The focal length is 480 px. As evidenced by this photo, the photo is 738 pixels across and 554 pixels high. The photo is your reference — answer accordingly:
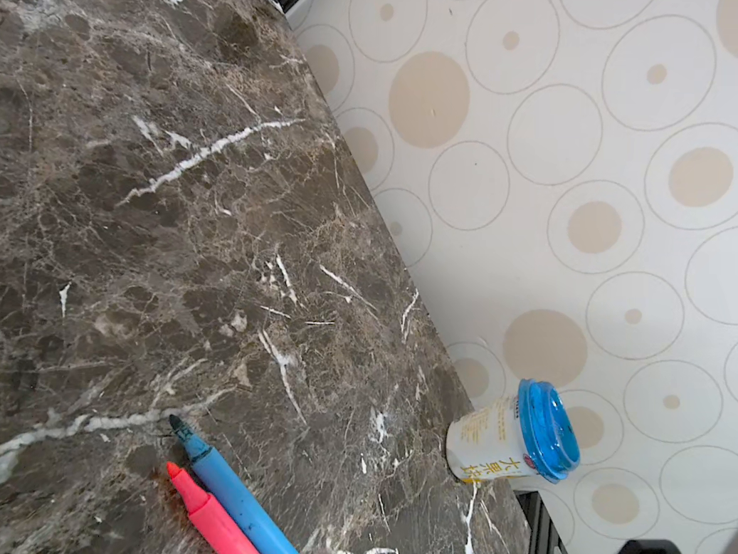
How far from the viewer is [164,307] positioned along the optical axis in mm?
279

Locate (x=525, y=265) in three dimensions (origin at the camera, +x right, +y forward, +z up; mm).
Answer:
(199, 613, 12)

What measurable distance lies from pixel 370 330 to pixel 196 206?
0.197 m

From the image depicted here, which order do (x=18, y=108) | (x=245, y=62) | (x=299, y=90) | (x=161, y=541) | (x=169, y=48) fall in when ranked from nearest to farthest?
(x=161, y=541), (x=18, y=108), (x=169, y=48), (x=245, y=62), (x=299, y=90)

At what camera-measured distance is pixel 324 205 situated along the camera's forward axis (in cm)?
48.5

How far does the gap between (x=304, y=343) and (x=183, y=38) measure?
0.250m

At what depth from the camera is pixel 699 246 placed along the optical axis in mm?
537

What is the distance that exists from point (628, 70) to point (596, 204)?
0.134 meters

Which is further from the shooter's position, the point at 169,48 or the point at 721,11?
the point at 721,11

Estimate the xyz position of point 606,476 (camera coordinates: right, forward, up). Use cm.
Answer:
(32.1, 63.0, -25.3)

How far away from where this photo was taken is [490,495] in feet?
1.754

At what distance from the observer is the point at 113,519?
8.20 inches

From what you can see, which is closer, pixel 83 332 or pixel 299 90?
pixel 83 332

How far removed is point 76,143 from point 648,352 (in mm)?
611

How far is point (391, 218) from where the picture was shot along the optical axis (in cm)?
66.9

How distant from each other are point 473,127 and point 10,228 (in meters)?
0.503

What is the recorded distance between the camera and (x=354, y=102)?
65.5cm

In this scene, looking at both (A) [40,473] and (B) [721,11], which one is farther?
(B) [721,11]

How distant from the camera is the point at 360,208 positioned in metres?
0.551

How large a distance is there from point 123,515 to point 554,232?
53.2cm

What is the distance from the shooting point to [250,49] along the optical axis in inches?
19.09

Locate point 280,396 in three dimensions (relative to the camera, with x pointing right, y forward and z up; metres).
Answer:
(-0.061, 0.326, -0.079)

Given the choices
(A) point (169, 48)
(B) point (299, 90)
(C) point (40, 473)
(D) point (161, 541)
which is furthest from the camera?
(B) point (299, 90)
